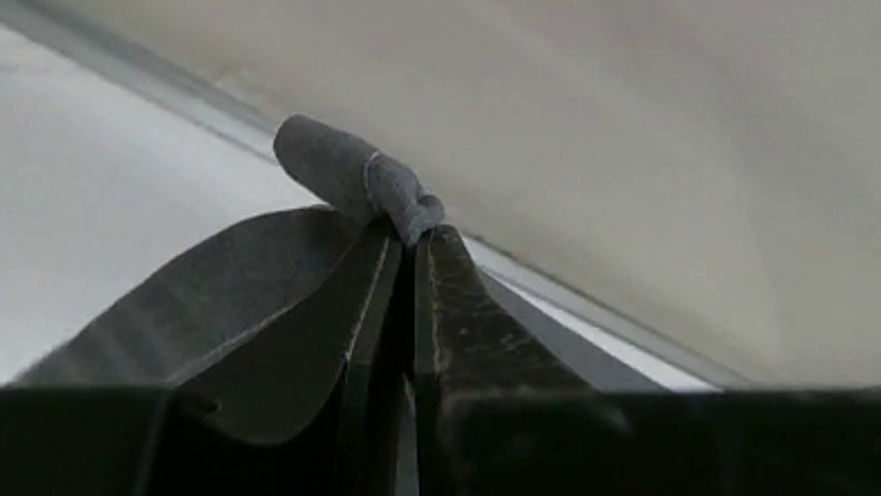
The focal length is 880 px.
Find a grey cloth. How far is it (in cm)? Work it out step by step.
Position in the image: (350, 173)
Opposite edges: (339, 210), (377, 149)
Apparent size = √((377 − 339)² + (210 − 149)²) = 72 px
Real size ≈ 1.3 cm
Depth = focal length × real size ÷ apparent size = 880 × 1.3 ÷ 72 = 15.9 cm
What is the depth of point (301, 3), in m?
0.596
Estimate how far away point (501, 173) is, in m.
0.728
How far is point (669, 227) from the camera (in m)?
0.768
